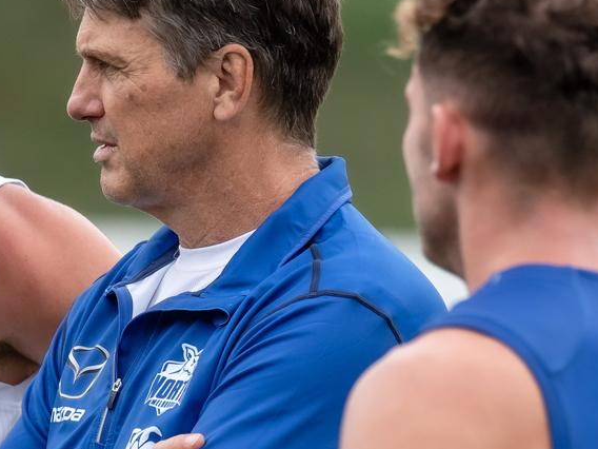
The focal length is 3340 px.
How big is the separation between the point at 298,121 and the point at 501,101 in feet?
6.43

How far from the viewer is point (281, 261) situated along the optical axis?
606 centimetres

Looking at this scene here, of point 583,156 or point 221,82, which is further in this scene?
point 221,82

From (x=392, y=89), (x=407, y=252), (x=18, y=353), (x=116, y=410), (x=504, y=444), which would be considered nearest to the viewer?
(x=504, y=444)

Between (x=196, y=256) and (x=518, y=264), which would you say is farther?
(x=196, y=256)

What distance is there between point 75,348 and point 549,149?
2.08 m

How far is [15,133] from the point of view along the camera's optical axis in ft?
158

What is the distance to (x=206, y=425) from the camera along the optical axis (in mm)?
5657

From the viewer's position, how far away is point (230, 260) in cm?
622

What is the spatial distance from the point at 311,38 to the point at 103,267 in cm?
104

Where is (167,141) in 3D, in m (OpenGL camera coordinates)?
(-0.25, 0.16, -6.30)

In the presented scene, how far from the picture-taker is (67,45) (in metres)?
53.8

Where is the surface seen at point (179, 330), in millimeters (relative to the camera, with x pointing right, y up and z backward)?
(-219, -194, -6117)

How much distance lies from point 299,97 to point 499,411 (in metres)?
2.34

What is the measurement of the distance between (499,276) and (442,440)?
0.41 metres

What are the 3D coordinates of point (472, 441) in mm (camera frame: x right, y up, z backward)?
(216, -269, -4161)

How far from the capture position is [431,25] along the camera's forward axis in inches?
187

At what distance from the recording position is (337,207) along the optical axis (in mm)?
6261

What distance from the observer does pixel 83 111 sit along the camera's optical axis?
253 inches

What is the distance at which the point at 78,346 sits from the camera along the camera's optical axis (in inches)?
254

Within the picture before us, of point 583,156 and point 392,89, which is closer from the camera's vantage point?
point 583,156

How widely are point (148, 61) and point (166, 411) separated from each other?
30.0 inches

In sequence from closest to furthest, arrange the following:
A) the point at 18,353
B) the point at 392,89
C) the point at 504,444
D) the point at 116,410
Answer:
the point at 504,444 → the point at 116,410 → the point at 18,353 → the point at 392,89
